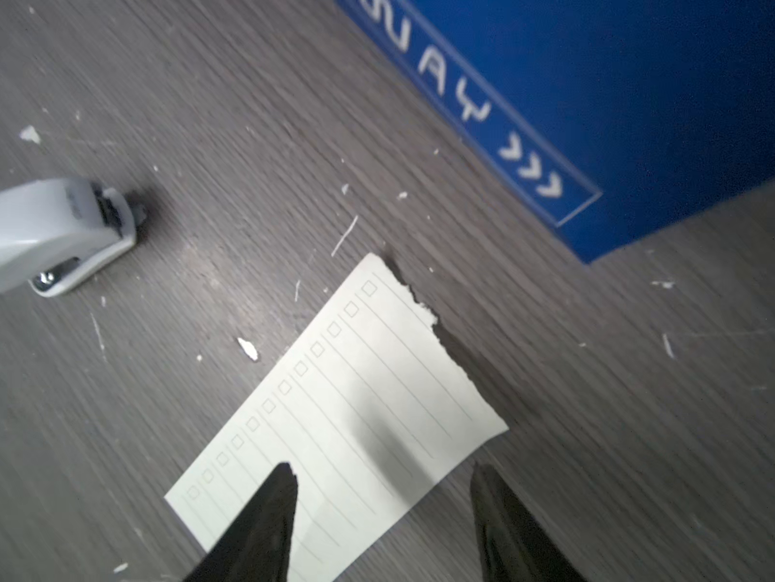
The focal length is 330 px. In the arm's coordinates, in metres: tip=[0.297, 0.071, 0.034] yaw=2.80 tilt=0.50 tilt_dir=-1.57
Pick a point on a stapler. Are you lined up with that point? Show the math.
Stapler: at (47, 231)
Where the gripper would land: (406, 444)
Gap right in the image ≈ -0.118 m
Gap up in the image ≈ 0.069 m
Image right, in the arm's axes = (cos(yaw), sin(yaw)) = (cos(2.80), sin(2.80)) = (-0.942, 0.335)
Image up, in the arm's axes = (-sin(yaw), cos(yaw)) = (-0.335, -0.942)
Move = gap right * image right + gap up * image up = -0.118 * (-0.942, 0.335) + 0.069 * (-0.335, -0.942) = (0.088, -0.105) m
Goal = tip + move = (0.297, 0.071) + (0.088, -0.105) = (0.385, -0.034) m
Distance to move = sqrt(0.088^2 + (-0.105)^2) = 0.137 m
Lined up (within 0.02 m)? 0.137 >= 0.02, so no
